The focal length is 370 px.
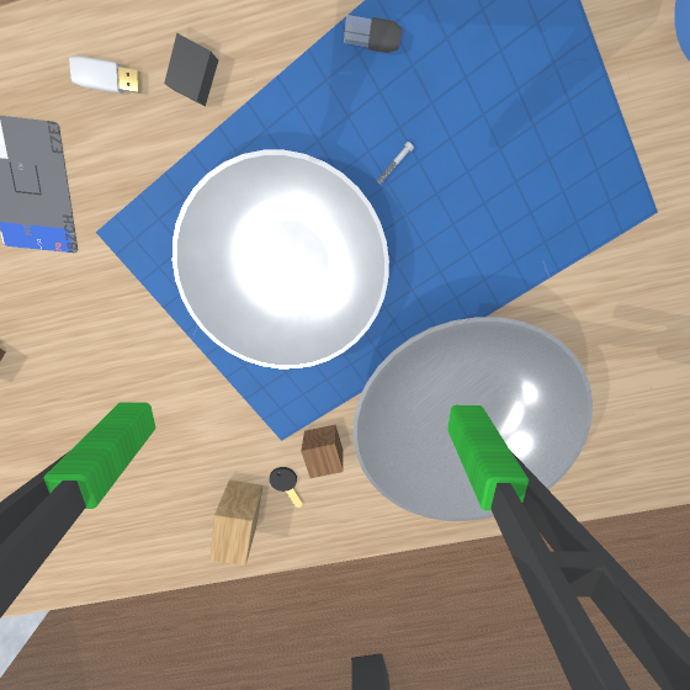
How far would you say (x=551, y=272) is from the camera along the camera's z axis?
0.279 metres

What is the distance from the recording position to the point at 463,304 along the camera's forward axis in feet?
0.944

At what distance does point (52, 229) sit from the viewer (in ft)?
0.883

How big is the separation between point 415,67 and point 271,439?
30.2 cm

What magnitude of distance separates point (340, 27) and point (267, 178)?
0.099m

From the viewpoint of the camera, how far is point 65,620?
4.810 ft

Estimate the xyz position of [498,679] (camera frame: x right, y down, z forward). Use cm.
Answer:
(67.0, 146.0, 160.5)

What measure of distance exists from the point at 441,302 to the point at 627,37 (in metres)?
0.197

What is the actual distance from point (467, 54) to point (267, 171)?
14.5 cm

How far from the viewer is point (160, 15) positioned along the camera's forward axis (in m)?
0.226

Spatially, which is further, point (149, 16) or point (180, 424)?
point (180, 424)

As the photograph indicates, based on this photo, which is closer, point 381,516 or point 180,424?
point 180,424

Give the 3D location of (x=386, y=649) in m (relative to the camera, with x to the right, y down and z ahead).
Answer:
(0.172, 1.272, 1.533)

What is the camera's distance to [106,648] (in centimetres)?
152.8

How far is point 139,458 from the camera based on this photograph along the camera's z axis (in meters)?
0.342

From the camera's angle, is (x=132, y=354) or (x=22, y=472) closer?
(x=132, y=354)

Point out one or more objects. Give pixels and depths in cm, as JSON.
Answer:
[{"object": "plug", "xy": [372, 33], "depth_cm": 21.7}, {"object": "block", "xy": [323, 451], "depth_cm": 30.4}, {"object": "bolt", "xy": [396, 162], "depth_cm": 24.7}, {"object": "bowl", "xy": [280, 259], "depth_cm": 27.1}, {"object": "USB stick", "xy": [104, 75], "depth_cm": 23.0}, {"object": "key", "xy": [286, 483], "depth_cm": 34.8}]

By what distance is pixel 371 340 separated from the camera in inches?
11.74
